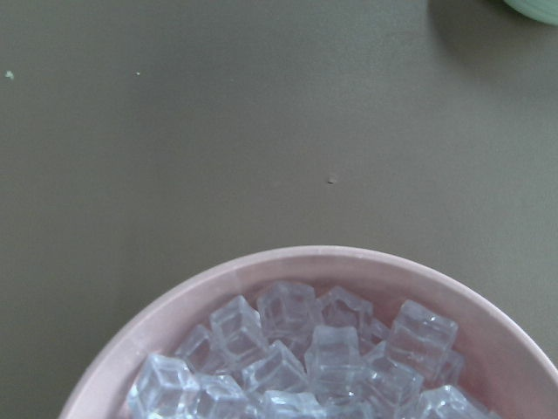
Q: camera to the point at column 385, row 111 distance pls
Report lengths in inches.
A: 10.1 in
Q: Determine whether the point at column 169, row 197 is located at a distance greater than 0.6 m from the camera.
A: no
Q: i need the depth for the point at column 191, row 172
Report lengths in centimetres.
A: 25.3 cm
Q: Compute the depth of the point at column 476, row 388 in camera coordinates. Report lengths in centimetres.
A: 18.6 cm
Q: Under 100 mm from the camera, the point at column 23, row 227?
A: no
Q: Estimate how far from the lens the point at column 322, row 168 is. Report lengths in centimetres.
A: 25.3 cm
